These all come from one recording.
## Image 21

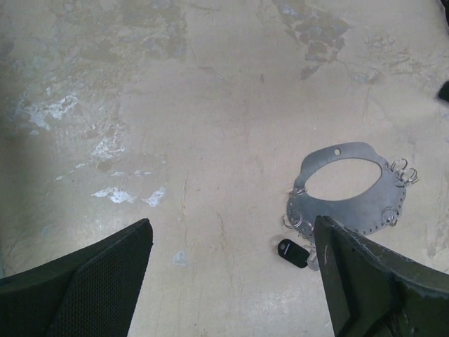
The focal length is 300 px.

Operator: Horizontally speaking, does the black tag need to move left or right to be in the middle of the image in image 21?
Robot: Left.
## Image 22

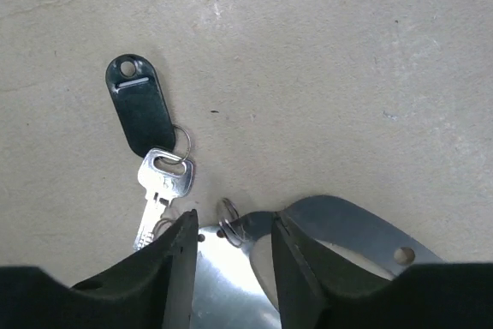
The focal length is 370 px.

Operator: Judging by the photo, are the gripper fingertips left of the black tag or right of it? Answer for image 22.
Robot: Right.
